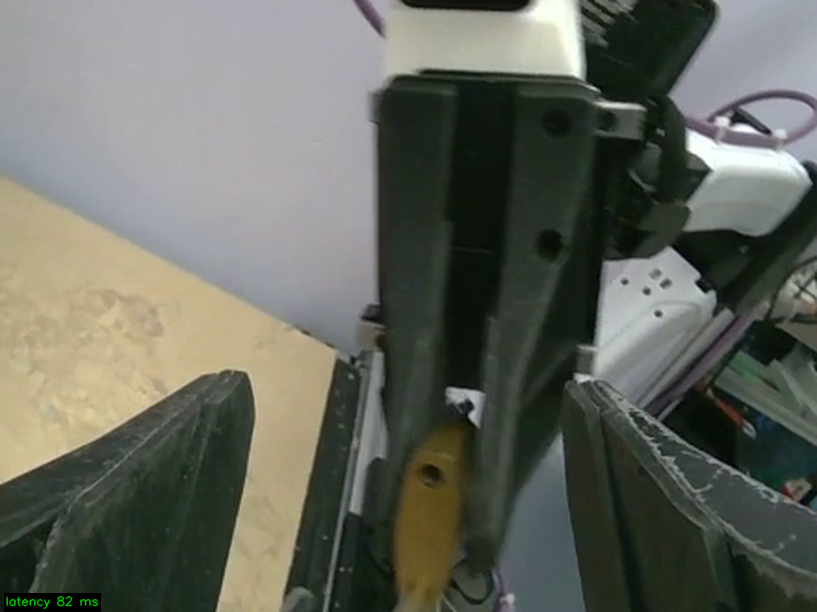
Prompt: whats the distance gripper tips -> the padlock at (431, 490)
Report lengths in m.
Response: 0.037 m.

